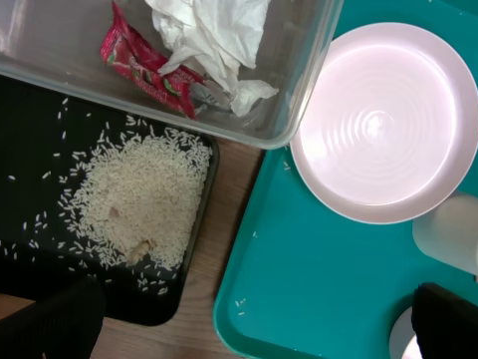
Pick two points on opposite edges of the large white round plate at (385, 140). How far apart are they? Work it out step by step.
Physical size ≈ 19.0 cm
Edge pixels: (354, 220), (430, 32)
Apparent size = √((430 - 354)² + (220 - 32)²) = 203 px
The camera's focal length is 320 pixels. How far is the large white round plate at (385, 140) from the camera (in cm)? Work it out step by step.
Depth = focal length · physical size / apparent size = 320 · 19.0 / 203 = 30.0 cm
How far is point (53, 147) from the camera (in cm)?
29.9
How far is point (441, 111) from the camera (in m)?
0.321
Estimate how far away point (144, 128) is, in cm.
30.4
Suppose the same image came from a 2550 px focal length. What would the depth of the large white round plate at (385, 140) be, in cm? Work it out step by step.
Depth = focal length · physical size / apparent size = 2550 · 19.0 / 203 = 238.7 cm
